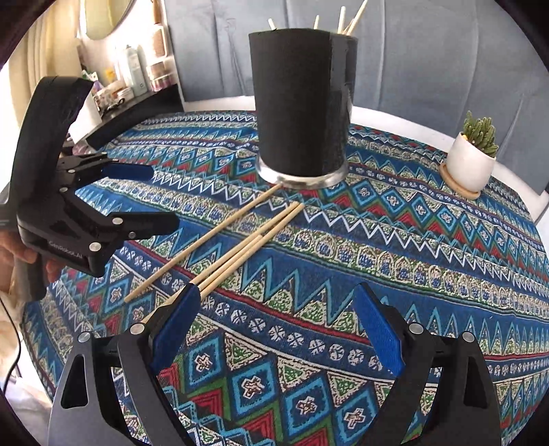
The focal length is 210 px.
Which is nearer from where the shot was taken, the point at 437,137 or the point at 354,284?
the point at 354,284

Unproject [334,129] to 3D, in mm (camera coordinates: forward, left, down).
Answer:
(178, -58, -94)

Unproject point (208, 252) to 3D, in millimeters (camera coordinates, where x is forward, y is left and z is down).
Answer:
(176, 57, 21)

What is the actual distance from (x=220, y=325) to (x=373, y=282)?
0.390 feet

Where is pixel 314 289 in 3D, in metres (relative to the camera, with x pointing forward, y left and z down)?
(0.149, -0.030, 0.045)

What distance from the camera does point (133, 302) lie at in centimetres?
14.5

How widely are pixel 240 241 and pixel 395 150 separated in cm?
27.6

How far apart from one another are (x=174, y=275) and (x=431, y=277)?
223 mm

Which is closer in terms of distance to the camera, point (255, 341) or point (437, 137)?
point (255, 341)

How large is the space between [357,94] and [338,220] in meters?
0.36

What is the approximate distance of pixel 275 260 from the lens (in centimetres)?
16.7

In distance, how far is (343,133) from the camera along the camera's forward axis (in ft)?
0.62

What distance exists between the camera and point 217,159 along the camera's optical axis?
271 millimetres

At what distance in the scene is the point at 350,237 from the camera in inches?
6.95

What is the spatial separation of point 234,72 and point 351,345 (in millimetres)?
595

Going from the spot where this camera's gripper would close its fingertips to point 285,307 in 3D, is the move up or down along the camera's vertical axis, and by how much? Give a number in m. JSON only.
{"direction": "down", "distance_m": 0.019}

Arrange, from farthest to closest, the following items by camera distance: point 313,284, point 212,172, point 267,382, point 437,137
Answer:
point 437,137
point 212,172
point 313,284
point 267,382

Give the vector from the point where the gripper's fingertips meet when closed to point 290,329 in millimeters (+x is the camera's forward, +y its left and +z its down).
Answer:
(2, -10, 32)

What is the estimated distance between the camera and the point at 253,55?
14.8 centimetres

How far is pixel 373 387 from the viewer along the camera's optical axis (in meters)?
0.10

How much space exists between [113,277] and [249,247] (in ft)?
0.47

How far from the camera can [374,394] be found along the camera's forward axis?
0.10 m

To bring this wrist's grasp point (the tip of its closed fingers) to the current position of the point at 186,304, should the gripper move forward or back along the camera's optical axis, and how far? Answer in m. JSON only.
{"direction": "back", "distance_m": 0.038}

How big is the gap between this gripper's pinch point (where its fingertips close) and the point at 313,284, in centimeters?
3.7

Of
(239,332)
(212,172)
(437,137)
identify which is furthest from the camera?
(437,137)

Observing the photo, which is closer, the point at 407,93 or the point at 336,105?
the point at 336,105

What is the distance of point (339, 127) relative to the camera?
0.586 feet
